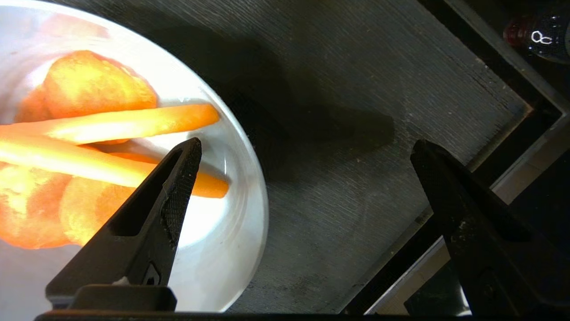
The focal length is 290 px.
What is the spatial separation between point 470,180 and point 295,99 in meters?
0.08

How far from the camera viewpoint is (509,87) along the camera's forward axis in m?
0.14

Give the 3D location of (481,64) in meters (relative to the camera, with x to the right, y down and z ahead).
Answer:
(0.093, -0.046, 0.135)

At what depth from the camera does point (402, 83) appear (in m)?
0.14

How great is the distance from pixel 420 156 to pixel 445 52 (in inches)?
2.15

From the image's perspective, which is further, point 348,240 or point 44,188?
point 348,240

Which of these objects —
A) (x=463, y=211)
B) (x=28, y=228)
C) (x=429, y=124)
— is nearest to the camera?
(x=463, y=211)

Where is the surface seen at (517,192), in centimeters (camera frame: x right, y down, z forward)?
(12.7, 1.7, 15.5)

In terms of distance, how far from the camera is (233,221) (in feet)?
0.46

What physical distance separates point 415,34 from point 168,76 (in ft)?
0.36

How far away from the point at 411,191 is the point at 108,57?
161 millimetres

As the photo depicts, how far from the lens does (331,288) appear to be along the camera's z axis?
177 millimetres

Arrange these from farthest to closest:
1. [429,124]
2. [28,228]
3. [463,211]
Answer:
[429,124], [28,228], [463,211]

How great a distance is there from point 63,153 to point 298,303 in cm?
14.9

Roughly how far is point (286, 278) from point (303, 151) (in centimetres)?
8.0

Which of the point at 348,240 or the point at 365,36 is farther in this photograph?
the point at 348,240

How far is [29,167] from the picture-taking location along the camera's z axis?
115 millimetres

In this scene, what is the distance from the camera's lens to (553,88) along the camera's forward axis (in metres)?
0.14

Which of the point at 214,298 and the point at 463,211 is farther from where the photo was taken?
the point at 214,298

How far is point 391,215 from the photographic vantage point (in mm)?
162

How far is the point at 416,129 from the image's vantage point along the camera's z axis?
0.14m

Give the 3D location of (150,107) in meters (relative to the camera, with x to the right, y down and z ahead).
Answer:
(-0.060, -0.024, 0.127)

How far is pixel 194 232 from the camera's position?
15.4 cm
